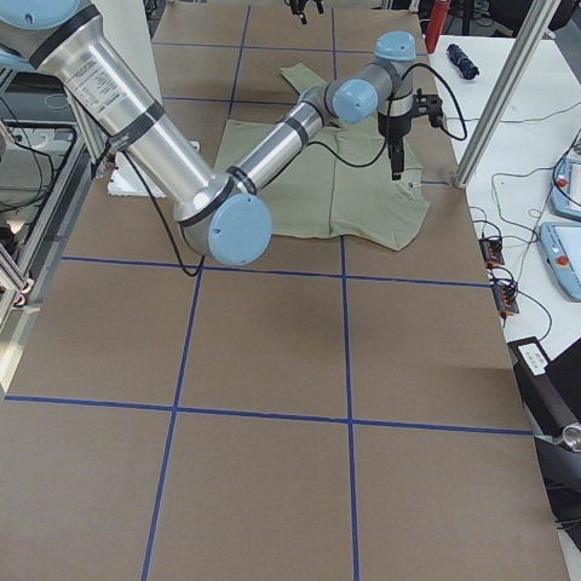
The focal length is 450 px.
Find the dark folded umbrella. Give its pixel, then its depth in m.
(469, 70), 1.969 m
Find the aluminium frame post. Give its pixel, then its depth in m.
(512, 84), 1.136 m
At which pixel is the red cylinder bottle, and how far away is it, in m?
(437, 18), 1.992 m
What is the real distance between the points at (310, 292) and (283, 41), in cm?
133.6
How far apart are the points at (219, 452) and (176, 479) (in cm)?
10.5
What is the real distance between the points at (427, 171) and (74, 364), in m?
1.223
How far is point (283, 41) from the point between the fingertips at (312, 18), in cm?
33.8
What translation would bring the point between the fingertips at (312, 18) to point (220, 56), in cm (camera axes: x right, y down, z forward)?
-36.3, 2.0, 23.4
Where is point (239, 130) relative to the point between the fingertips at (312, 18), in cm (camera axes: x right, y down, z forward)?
-27.1, 43.3, -5.6
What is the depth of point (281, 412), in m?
1.016
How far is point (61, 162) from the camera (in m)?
2.548
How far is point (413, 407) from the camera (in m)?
1.028
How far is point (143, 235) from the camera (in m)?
1.319
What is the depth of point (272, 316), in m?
1.161
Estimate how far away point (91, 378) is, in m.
1.061
